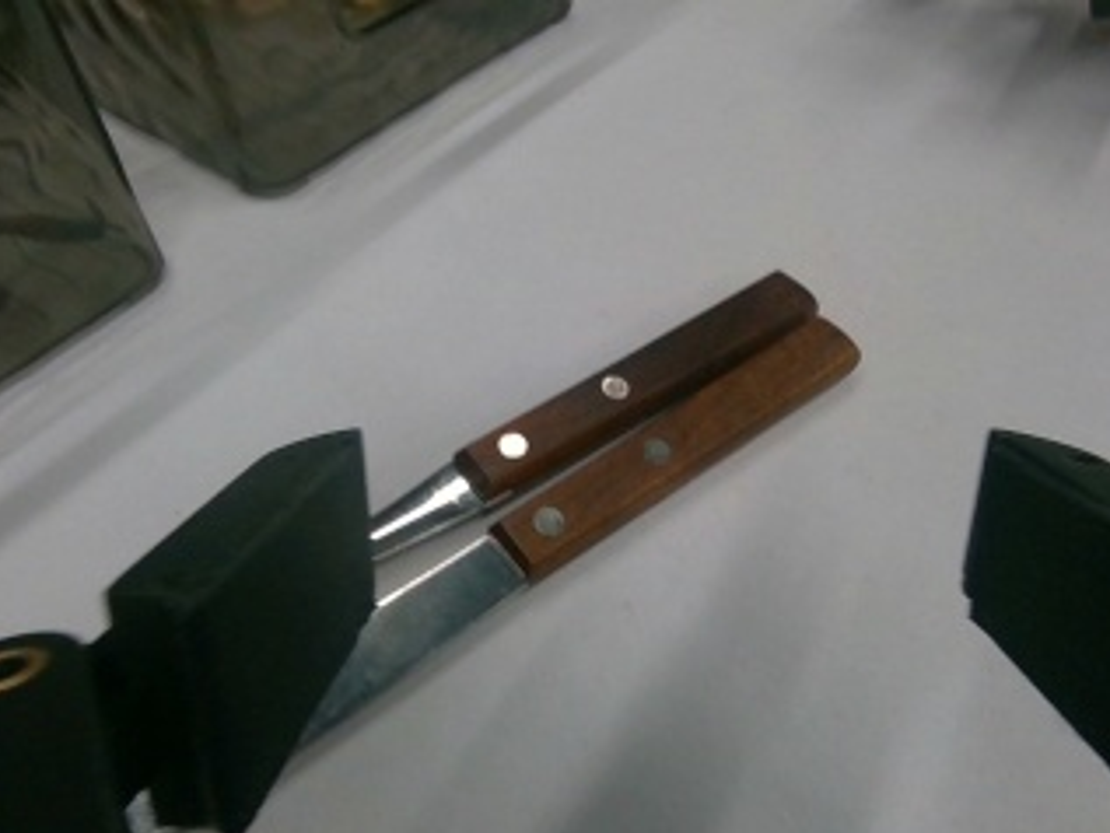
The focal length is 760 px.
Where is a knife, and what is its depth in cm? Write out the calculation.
Location: (558, 432)
Edge pixels: (571, 389), (600, 441)
Span in the image = √((600 − 571)² + (441 − 389)²) = 60 px
Physical span ≈ 1.3 cm
Depth = focal length × physical span ÷ span in the image = 760 × 1.3 ÷ 60 = 16.5 cm
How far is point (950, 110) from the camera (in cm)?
26.9
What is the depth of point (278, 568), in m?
0.071
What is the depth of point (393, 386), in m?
0.173
